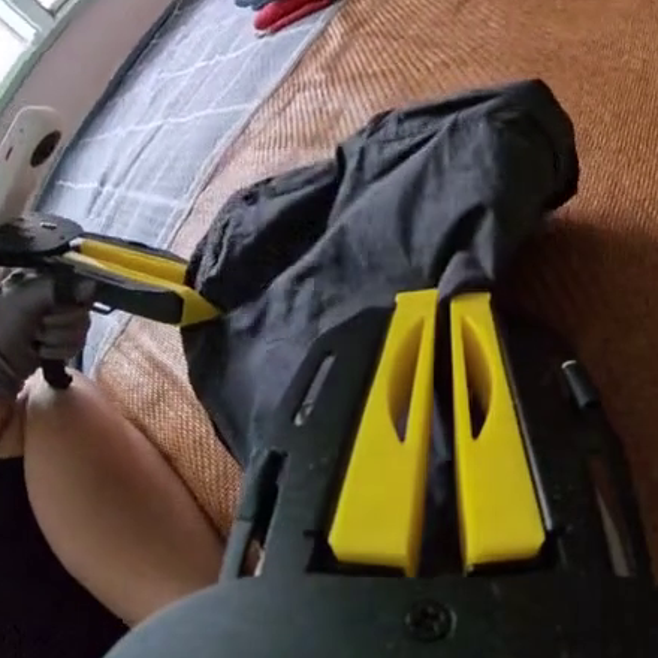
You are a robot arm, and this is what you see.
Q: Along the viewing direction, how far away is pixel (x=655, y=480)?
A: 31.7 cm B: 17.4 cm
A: B: 17.4 cm
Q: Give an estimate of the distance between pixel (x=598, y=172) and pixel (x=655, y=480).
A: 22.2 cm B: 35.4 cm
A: A: 22.2 cm
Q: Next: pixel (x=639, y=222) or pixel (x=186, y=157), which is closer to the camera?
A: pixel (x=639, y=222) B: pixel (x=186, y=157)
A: A: pixel (x=639, y=222)
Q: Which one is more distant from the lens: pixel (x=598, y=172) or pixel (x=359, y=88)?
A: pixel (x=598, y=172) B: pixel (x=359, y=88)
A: B: pixel (x=359, y=88)
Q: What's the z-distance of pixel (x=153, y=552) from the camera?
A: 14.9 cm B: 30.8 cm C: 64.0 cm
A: B: 30.8 cm
